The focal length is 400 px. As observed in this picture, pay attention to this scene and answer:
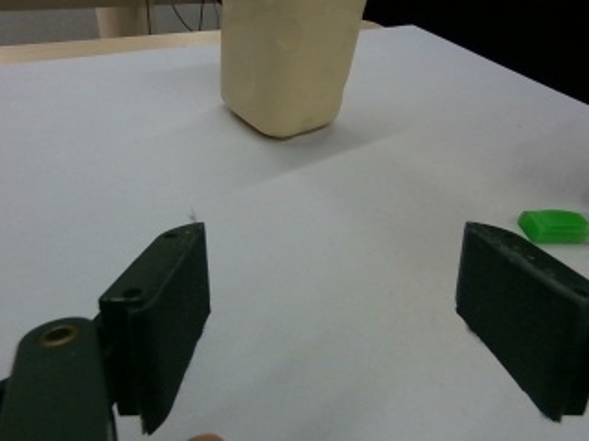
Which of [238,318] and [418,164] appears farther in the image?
[418,164]

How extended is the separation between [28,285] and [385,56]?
1.574 ft

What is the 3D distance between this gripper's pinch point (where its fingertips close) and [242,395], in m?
0.09

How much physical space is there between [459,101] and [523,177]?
139 millimetres

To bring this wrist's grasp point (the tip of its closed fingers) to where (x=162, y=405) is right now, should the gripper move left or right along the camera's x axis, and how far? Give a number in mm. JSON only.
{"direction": "left", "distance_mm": 35}

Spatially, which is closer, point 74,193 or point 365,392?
point 365,392

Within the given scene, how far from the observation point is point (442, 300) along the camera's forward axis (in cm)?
22.3

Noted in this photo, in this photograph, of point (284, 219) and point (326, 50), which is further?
point (326, 50)

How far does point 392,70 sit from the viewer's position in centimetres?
48.1

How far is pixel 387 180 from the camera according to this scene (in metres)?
0.30

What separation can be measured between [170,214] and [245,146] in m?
0.09

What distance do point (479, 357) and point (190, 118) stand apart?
0.27 metres

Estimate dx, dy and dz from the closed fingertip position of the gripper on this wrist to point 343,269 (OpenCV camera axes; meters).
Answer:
(0.017, 0.021, 0.117)

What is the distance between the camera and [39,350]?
0.203 feet

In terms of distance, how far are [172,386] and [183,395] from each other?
0.10m

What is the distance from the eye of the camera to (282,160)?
0.30 m

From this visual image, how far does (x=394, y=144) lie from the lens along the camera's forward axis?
13.65 inches

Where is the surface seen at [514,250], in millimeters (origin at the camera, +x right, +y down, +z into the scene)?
(47, 6, 84)

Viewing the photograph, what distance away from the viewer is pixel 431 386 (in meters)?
0.18

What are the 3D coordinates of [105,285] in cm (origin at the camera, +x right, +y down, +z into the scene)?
(-9.3, 3.2, 19.9)

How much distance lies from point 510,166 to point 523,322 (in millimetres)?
314

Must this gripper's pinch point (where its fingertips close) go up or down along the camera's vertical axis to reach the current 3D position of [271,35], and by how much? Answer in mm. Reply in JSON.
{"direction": "up", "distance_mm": 129}

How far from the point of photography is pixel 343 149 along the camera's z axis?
32.7 cm

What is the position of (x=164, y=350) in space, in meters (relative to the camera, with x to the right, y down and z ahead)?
(-0.023, 0.023, 0.072)

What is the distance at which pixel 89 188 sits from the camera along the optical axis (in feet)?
0.82

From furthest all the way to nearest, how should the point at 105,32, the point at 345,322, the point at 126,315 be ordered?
the point at 105,32
the point at 345,322
the point at 126,315

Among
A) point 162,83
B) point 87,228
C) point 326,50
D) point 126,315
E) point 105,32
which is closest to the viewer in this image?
point 126,315
